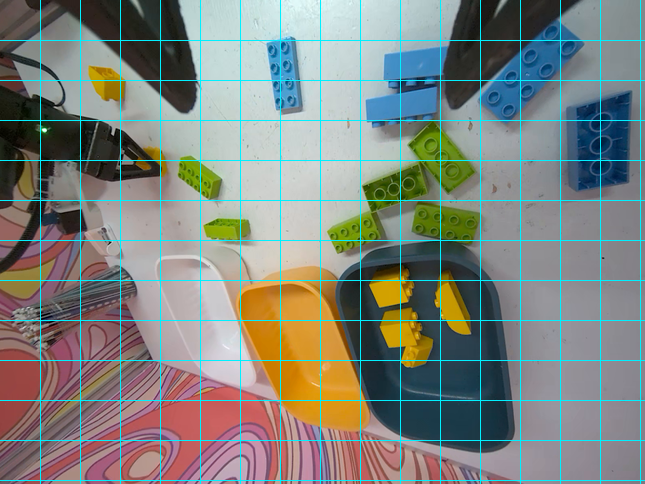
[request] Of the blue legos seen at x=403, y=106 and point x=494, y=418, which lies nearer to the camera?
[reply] the blue legos seen at x=403, y=106
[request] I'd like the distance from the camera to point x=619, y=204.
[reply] 23.5 centimetres
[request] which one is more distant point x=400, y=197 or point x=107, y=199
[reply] point x=107, y=199
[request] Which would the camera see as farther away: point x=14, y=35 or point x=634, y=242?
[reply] point x=14, y=35
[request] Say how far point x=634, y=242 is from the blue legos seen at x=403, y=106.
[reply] 23.5 centimetres
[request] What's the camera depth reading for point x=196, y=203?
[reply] 45.5 centimetres
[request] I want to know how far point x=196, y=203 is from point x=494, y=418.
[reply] 50.8 centimetres
